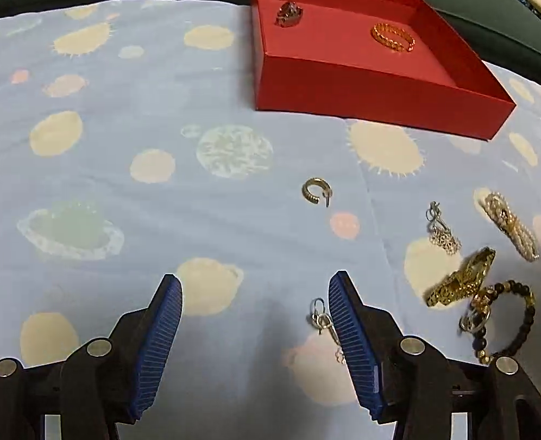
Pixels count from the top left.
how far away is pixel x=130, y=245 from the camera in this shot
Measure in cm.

17.5 cm

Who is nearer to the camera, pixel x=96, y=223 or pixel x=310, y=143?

Pixel x=96, y=223

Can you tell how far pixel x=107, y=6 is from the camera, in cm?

31.1 cm

